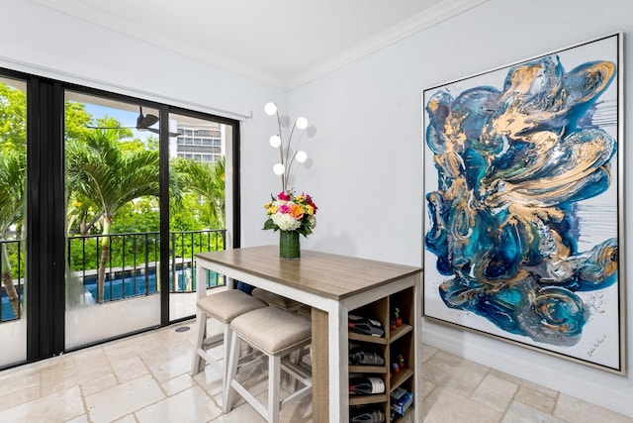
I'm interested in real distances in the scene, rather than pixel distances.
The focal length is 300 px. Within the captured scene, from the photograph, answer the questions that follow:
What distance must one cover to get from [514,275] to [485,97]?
123 centimetres

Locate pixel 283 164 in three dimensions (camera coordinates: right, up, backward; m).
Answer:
(-0.40, 0.57, -3.60)

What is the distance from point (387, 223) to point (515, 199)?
101cm

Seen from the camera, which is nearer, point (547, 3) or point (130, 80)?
point (547, 3)

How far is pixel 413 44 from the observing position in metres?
2.47

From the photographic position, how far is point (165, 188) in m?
2.75

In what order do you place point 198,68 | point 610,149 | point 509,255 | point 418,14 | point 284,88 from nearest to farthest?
point 610,149, point 509,255, point 418,14, point 198,68, point 284,88

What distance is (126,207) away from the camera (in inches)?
103

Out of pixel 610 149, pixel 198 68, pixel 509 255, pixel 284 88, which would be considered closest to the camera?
pixel 610 149

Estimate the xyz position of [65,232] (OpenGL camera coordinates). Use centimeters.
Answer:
(-194, -16, -229)

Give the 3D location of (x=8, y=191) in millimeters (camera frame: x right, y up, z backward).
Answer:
(-2174, 140, -2084)

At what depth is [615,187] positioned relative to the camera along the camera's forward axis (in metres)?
1.61

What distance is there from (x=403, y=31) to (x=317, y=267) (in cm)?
213

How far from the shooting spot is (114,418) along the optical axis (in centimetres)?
159

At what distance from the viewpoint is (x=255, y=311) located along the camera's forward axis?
167cm

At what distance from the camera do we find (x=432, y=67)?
2363mm

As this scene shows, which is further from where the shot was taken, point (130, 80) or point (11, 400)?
point (130, 80)

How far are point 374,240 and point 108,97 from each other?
102 inches

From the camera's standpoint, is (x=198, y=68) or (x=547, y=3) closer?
(x=547, y=3)

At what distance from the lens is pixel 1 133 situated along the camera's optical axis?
80.4 inches

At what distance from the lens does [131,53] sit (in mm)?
2486

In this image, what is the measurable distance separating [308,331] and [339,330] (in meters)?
0.33

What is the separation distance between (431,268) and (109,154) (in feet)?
9.35
